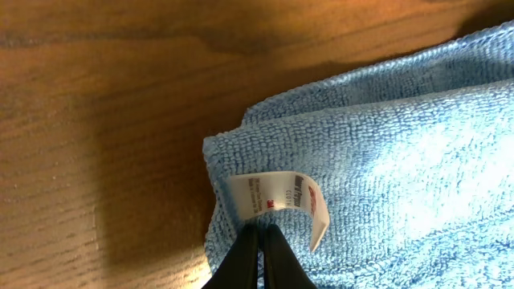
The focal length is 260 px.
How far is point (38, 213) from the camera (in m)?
0.085
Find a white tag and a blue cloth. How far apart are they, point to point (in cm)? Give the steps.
White tag: at (274, 191), depth: about 9.3 cm
Blue cloth: at (395, 131), depth: about 9.7 cm
Offset across the image: about 5.0 cm
Depth offset = 9.7 - 9.3 = 0.4 cm
Straight-line distance = sqrt(offset across the image^2 + depth offset^2) = sqrt(5.0^2 + 0.4^2) = 5.0 cm
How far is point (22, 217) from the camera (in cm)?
8.4
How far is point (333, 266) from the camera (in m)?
0.100
